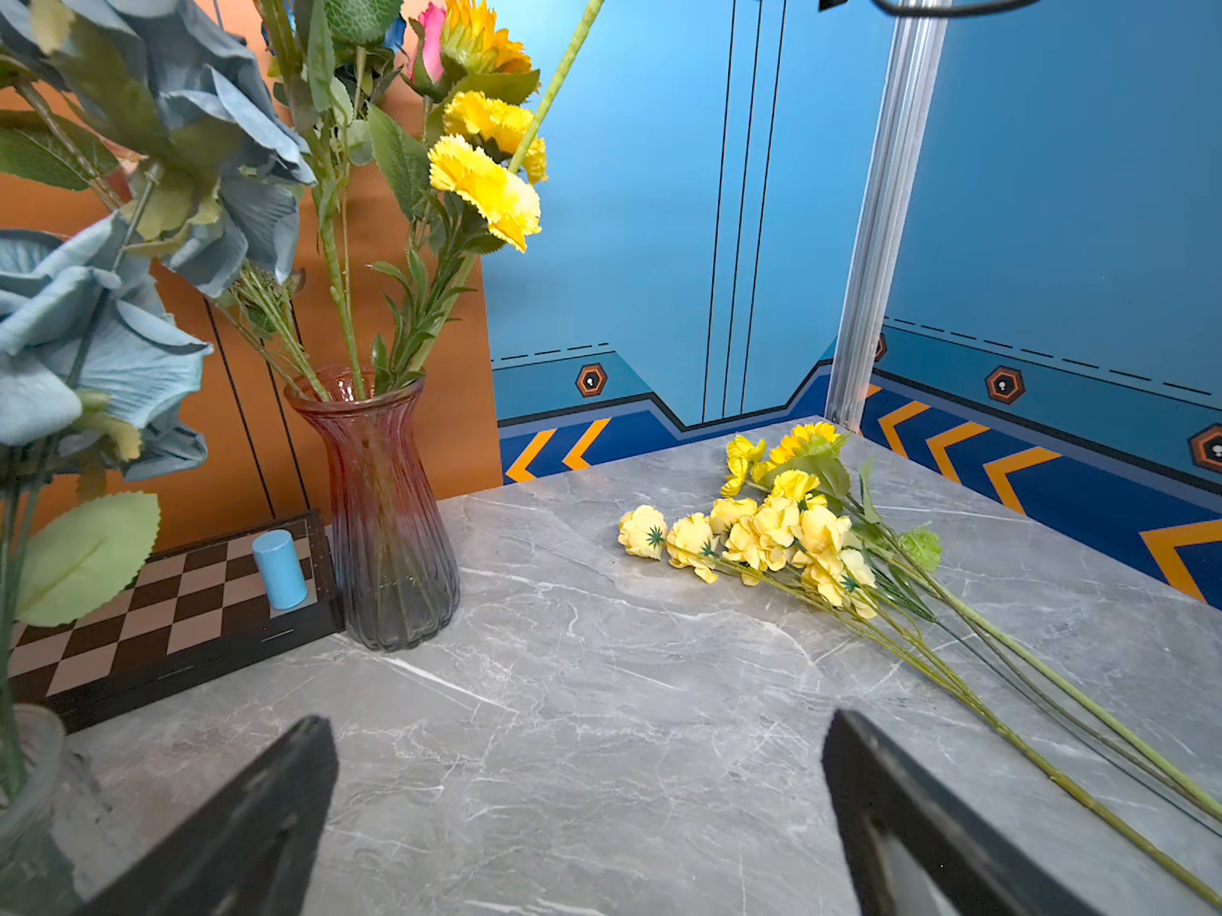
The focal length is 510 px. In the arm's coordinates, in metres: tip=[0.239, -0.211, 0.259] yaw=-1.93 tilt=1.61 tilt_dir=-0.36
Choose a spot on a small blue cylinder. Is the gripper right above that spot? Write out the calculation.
Small blue cylinder: at (274, 551)
Going straight down, the gripper lands: below the image
Error right in the image ≈ -0.248 m
Error up in the image ≈ 0.282 m
Image right, in the arm's axes = (cos(yaw), sin(yaw)) = (cos(-1.93), sin(-1.93)) = (-0.352, -0.936)
Image up, in the arm's axes = (-sin(yaw), cos(yaw)) = (0.936, -0.352)
Move = error right × image right + error up × image up = -0.248 × (-0.352, -0.936) + 0.282 × (0.936, -0.352) = (0.351, 0.133) m
Goal = tip + move = (0.239, -0.211) + (0.351, 0.133) = (0.590, -0.078) m
Distance to move = √(0.351² + 0.133²) = 0.375 m
Lined up (within 0.02 m)? 0.375 ≥ 0.02, so no
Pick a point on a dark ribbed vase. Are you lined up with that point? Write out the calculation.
Dark ribbed vase: at (397, 571)
Going straight down, the gripper lands: below the image
Error right in the image ≈ -0.146 m
Error up in the image ≈ 0.270 m
Image right, in the arm's axes = (cos(yaw), sin(yaw)) = (cos(-1.93), sin(-1.93)) = (-0.352, -0.936)
Image up, in the arm's axes = (-sin(yaw), cos(yaw)) = (0.936, -0.352)
Move = error right × image right + error up × image up = -0.146 × (-0.352, -0.936) + 0.270 × (0.936, -0.352) = (0.304, 0.042) m
Goal = tip + move = (0.239, -0.211) + (0.304, 0.042) = (0.543, -0.169) m
Distance to move = √(0.304² + 0.042²) = 0.307 m
Lined up (within 0.02 m)? 0.307 ≥ 0.02, so no
